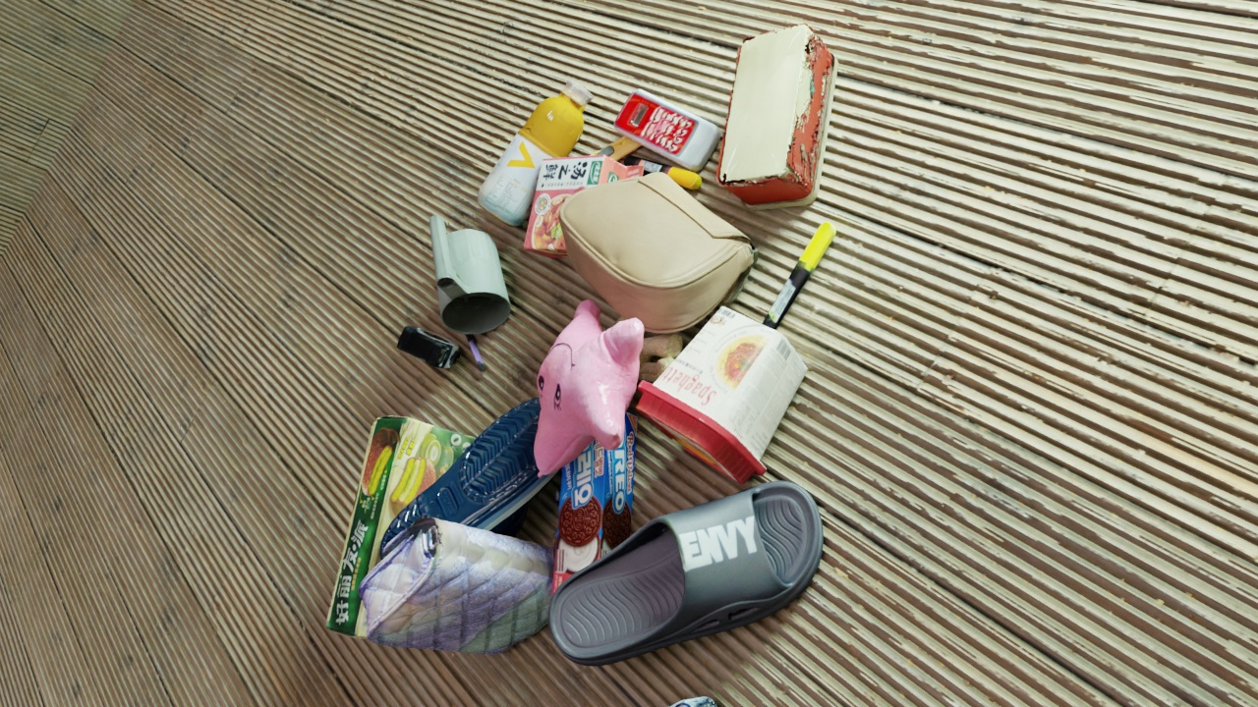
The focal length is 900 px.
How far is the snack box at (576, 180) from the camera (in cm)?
103.9
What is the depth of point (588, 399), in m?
0.813
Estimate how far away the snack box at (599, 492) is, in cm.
90.1
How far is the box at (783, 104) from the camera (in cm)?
89.5
